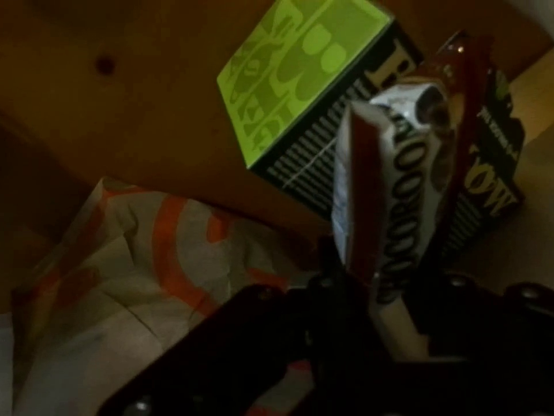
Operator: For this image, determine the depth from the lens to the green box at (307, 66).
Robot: around 157 mm
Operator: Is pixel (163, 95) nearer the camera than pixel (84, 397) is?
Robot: nope
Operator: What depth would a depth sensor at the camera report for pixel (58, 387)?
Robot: around 161 mm
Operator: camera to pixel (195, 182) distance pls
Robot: around 252 mm
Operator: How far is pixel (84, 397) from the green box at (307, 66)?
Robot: around 144 mm
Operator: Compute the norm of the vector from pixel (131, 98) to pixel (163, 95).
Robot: around 15 mm
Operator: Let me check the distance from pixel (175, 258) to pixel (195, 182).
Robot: around 64 mm
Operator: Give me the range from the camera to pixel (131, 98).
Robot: around 213 mm
